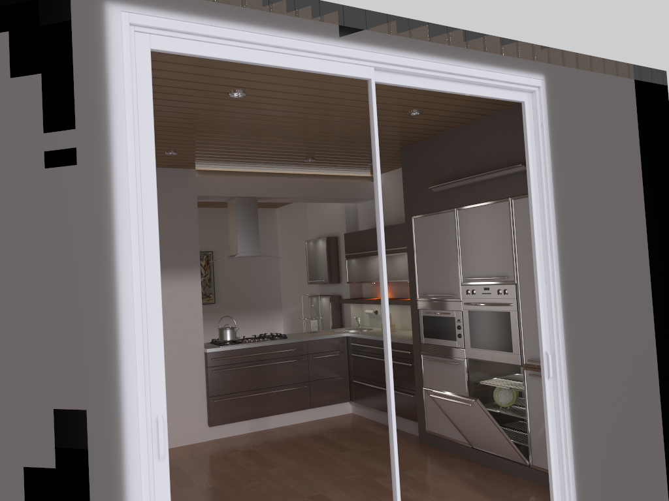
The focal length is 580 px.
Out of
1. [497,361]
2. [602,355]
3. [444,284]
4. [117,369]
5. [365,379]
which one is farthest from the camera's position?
[365,379]

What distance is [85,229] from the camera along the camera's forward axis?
81.8 inches

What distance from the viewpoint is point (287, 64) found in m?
2.55

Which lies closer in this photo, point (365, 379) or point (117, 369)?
point (117, 369)

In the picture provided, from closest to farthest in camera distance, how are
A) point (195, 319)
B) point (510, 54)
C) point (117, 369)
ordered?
point (117, 369), point (510, 54), point (195, 319)

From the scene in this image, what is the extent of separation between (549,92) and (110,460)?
9.55 ft

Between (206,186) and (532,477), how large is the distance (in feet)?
12.9

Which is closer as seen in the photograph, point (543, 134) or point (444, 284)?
point (543, 134)

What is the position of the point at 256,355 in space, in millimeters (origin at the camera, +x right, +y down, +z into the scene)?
(-792, 1064, 5879)

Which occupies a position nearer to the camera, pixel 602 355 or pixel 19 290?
pixel 19 290

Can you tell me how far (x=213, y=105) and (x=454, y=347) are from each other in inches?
107

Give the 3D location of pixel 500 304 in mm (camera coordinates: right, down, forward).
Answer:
(1233, 400, 4297)

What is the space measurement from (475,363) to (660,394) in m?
1.41

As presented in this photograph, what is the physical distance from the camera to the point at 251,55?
2471mm

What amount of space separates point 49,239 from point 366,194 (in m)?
4.99

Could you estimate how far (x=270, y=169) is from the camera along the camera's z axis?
609 cm

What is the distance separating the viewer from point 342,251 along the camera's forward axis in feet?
23.9

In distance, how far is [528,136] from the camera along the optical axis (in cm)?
329

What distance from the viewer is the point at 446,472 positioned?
4424 millimetres

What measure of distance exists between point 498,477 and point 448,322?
1249mm

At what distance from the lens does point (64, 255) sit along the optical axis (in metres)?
2.04

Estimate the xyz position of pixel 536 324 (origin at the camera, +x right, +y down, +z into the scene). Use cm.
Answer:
(142, 52, 406)

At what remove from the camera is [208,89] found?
11.3 ft
